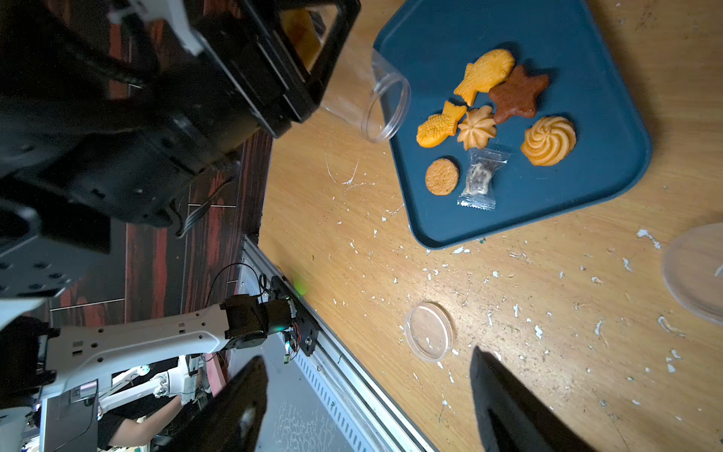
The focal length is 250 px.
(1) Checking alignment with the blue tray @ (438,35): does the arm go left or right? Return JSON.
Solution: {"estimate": "right"}
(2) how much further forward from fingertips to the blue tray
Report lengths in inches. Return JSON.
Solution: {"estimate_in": 12.6}
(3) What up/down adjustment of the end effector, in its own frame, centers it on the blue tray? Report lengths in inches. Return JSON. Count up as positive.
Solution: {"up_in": 5.7}
